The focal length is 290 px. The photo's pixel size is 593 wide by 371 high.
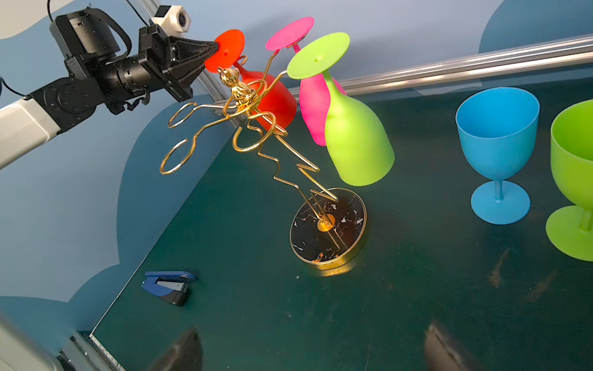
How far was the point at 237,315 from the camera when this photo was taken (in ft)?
1.791

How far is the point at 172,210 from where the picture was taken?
93.4 centimetres

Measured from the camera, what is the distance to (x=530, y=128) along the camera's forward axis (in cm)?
30.4

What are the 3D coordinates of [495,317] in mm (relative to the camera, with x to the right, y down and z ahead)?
(243, 150, 354)

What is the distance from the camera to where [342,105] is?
344mm

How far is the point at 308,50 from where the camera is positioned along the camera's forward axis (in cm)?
33.3

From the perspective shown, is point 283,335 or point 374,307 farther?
point 283,335

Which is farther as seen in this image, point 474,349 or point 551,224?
point 551,224

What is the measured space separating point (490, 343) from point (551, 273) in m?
0.112

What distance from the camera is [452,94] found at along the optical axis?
60.8cm

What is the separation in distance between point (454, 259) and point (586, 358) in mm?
154

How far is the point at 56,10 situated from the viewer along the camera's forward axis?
2.250ft

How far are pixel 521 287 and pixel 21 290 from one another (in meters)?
0.957

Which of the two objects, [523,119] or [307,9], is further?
[307,9]

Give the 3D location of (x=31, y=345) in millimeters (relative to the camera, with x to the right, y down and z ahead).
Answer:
(-383, 216, 447)

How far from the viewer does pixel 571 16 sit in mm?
445

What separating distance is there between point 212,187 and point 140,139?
0.239 meters
